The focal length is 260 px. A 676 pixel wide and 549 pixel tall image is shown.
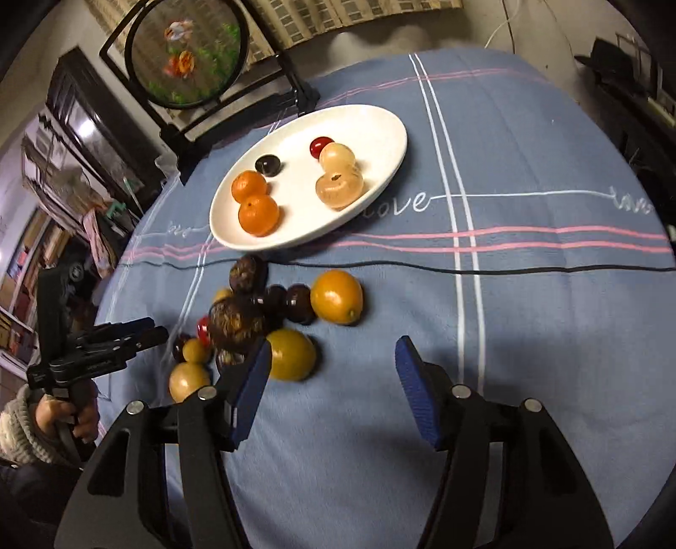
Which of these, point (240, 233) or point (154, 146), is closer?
point (240, 233)

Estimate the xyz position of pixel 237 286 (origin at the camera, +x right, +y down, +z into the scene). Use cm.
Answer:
(-9.3, 1.0, 23.6)

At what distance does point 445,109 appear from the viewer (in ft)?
0.845

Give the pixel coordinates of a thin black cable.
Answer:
[507,272]

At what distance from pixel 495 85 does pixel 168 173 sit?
4.464ft

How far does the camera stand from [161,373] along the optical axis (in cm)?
24.6

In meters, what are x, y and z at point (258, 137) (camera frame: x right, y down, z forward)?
(-0.155, -0.284, 0.459)

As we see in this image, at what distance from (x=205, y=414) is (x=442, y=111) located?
14.22 inches

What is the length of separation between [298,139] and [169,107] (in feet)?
1.217

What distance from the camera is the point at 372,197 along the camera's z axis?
0.207 meters

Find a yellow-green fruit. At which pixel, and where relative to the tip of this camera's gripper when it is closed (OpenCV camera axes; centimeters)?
[292, 354], offset (-3.0, 1.5, 3.7)

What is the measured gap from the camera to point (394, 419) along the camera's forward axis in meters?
0.141

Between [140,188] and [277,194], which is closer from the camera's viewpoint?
[277,194]

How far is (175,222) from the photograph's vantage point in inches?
16.38

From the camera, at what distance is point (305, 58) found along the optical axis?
79.6 cm

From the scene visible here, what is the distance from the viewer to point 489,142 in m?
0.206

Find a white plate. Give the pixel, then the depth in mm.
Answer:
[372, 127], 282 mm

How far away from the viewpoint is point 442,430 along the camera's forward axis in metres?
0.062

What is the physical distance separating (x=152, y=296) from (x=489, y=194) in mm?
448

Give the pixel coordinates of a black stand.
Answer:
(188,55)

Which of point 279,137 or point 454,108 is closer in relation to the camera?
point 454,108
